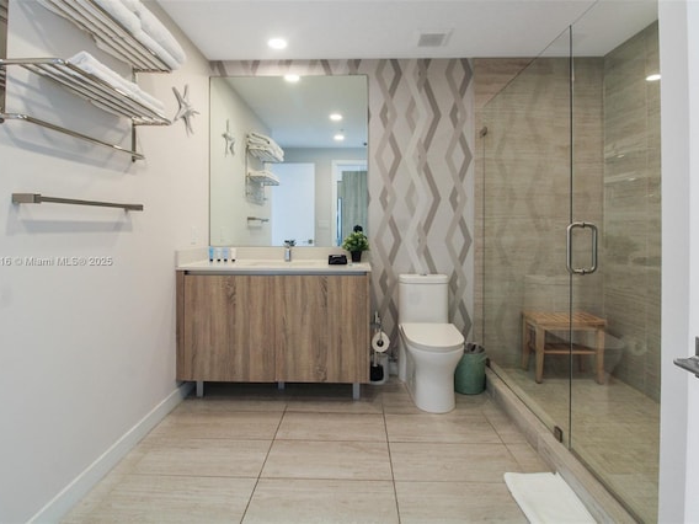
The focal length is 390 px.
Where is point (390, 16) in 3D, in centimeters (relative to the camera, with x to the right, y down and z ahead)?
(24, -145, 228)

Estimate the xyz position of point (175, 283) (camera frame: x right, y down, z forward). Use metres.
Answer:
(-1.07, 0.13, 2.37)

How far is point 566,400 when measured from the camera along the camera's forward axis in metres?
1.94

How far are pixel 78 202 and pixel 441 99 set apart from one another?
2.46 meters

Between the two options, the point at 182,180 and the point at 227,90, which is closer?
the point at 182,180

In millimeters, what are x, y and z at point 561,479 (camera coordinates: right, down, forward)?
(914, 935, 1665)

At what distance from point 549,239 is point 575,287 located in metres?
0.43

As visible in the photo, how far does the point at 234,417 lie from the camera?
2267 millimetres

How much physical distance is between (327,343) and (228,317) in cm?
64

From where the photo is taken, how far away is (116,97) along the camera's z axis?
4.95 feet

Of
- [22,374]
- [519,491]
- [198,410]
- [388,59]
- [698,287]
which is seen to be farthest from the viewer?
[388,59]

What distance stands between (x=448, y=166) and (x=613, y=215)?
1279 mm

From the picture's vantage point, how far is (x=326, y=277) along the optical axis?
2.40 m

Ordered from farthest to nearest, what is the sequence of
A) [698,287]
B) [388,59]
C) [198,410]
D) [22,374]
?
[388,59], [198,410], [22,374], [698,287]

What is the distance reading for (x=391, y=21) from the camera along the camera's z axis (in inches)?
91.8

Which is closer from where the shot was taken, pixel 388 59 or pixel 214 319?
pixel 214 319

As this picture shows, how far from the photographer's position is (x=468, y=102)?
2.91m

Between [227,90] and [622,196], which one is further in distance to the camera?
[227,90]

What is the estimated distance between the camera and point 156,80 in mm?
2087

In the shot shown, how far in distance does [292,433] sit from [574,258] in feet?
5.78

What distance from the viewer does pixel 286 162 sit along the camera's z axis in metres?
3.01

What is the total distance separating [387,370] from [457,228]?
3.94 feet

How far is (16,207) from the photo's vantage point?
1.25 metres
